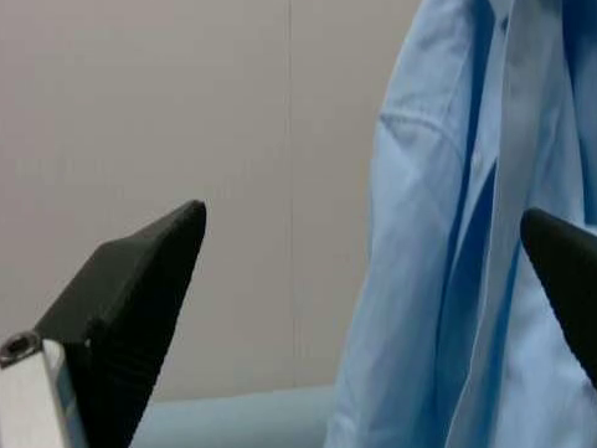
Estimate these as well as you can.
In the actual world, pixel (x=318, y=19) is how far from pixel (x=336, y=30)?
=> 1.5 inches.
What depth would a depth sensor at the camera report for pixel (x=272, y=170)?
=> 28.7 inches.
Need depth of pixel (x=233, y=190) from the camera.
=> 28.2 inches.
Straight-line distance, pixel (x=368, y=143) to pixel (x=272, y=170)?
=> 7.4 inches.
